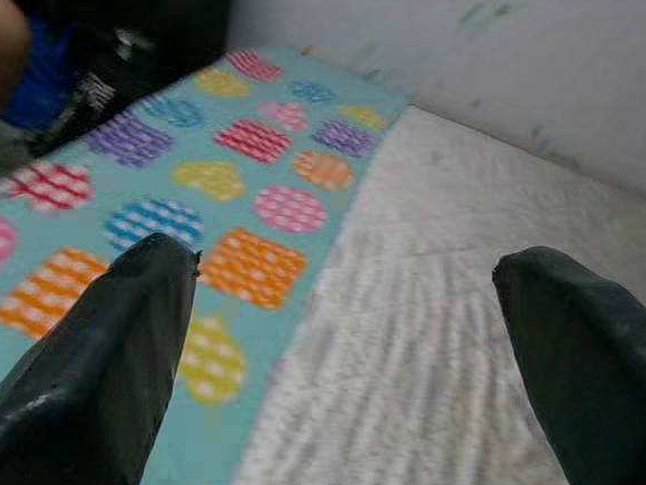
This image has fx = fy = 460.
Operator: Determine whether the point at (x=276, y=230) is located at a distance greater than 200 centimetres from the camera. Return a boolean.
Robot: false
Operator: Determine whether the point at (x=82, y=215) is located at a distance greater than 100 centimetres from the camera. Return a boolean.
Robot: false
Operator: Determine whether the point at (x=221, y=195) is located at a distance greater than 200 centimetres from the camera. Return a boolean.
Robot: false
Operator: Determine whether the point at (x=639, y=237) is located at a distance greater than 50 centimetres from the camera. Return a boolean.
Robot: true
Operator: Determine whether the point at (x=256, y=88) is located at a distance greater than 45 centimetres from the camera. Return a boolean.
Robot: true
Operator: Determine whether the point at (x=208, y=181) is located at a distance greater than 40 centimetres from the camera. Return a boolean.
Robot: true
